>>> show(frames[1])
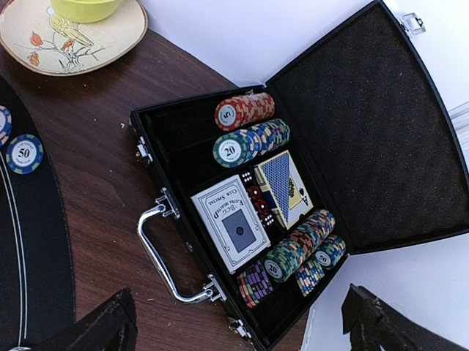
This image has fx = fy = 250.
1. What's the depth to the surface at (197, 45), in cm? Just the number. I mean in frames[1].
33.2
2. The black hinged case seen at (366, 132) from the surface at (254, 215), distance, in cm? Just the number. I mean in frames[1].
17.6
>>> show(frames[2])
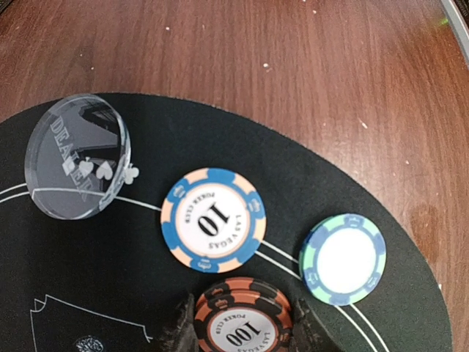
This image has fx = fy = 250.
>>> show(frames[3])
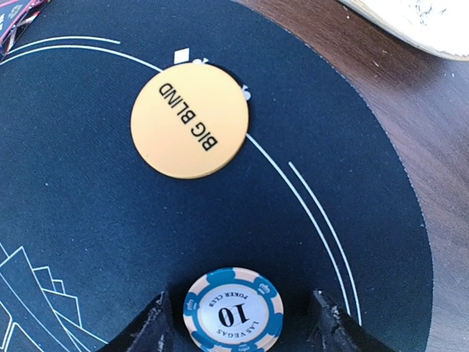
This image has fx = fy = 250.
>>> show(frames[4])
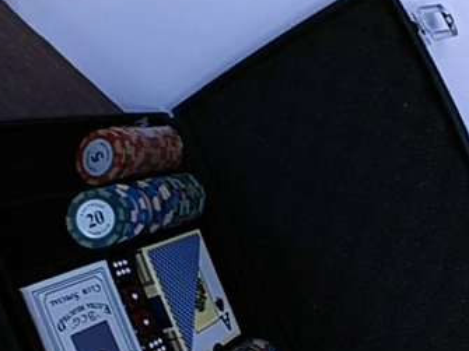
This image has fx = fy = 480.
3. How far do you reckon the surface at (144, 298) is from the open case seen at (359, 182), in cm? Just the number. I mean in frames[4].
17.3
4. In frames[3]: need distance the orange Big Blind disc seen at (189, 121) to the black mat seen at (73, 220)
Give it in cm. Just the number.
7.0
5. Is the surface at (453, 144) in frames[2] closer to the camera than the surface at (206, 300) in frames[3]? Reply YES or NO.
NO.
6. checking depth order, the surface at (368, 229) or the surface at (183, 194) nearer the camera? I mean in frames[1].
surface at (183, 194)
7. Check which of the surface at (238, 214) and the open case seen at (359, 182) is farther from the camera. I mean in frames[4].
surface at (238, 214)
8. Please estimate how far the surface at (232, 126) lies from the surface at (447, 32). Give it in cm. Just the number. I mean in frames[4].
17.9
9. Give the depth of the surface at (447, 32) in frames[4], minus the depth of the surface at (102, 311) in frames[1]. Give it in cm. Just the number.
22.7
